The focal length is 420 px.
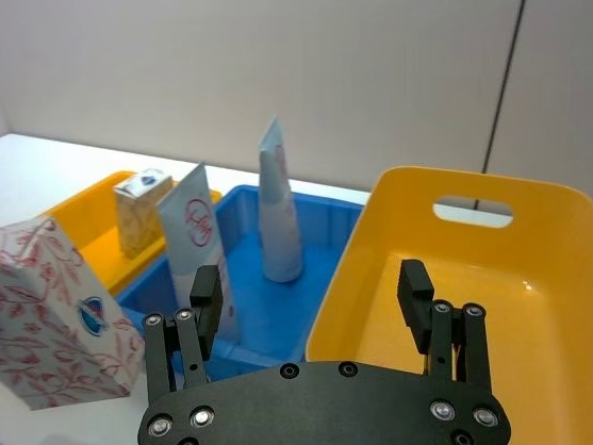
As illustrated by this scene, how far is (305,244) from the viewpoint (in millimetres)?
502

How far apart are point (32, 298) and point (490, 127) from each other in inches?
18.79

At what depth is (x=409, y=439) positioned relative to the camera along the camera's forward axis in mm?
100

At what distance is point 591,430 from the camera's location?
26.1 cm

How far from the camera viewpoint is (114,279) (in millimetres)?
374

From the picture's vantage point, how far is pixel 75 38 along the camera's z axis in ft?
2.197

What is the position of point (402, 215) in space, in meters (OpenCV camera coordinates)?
(0.110, -0.007, 0.435)

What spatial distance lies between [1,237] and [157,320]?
9.1 centimetres

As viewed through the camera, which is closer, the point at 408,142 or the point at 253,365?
the point at 253,365

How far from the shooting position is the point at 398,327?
1.245 ft

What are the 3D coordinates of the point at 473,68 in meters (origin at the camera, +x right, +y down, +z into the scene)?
(0.194, -0.169, 0.460)

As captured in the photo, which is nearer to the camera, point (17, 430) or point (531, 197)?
point (17, 430)

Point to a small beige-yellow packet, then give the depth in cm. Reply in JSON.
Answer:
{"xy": [142, 211], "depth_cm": 44.0}

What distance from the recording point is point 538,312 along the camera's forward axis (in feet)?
1.233

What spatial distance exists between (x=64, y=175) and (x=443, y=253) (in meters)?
0.619

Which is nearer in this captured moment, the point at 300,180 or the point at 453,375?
the point at 453,375

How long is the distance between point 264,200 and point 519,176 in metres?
0.313

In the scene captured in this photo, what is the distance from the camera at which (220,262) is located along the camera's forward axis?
0.353 metres
